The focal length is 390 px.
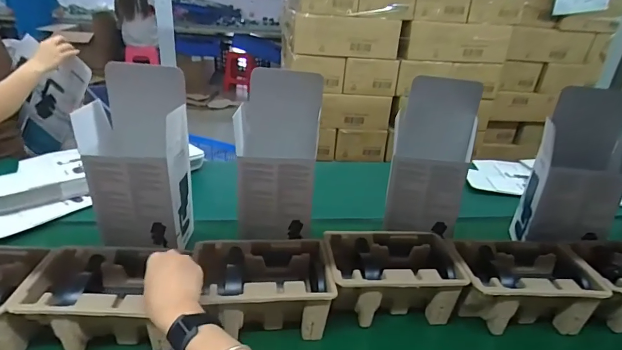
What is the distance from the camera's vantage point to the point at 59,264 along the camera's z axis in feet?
1.993

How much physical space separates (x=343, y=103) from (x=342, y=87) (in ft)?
0.272

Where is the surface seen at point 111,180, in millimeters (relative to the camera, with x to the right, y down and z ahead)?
(-364, 10, 705)

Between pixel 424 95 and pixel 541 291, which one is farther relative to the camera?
pixel 424 95

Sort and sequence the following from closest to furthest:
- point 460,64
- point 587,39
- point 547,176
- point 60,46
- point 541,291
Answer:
point 541,291
point 547,176
point 60,46
point 460,64
point 587,39

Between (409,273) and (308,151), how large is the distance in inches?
11.09

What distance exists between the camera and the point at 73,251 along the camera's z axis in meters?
0.626

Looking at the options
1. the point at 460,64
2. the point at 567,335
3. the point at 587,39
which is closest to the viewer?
the point at 567,335

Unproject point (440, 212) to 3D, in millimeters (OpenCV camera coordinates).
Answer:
(269, 78, 803)

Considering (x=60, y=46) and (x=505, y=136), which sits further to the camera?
(x=505, y=136)

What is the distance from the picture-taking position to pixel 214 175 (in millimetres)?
1174

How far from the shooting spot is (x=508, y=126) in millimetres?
2387

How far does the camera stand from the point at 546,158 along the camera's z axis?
82.0 centimetres

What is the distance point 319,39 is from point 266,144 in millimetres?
1176

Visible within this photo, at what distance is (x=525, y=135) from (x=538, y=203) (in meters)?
1.698

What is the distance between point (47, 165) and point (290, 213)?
725 mm

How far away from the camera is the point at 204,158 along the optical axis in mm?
1165

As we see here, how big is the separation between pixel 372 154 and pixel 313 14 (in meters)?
0.731

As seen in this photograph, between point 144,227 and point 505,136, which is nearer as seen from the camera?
point 144,227

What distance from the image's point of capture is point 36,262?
24.45 inches

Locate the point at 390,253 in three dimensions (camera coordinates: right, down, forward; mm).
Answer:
(149, 147, 722)

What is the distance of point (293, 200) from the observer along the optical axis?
768mm

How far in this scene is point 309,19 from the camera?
1.745 metres
